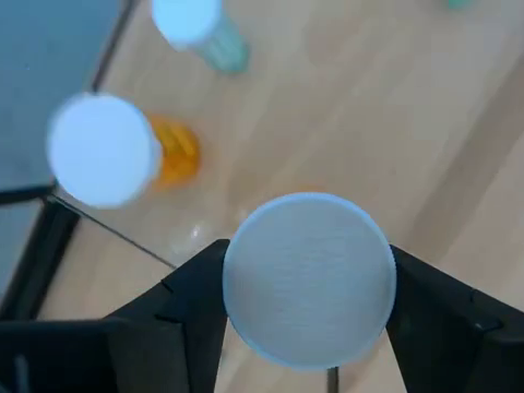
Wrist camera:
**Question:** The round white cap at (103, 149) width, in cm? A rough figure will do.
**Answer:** Probably around 5 cm.

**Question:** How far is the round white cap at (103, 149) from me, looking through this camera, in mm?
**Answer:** It's 140 mm away.

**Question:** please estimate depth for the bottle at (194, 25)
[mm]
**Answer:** Roughly 134 mm from the viewpoint.

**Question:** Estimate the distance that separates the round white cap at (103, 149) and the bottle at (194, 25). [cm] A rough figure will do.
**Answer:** 6 cm or so.

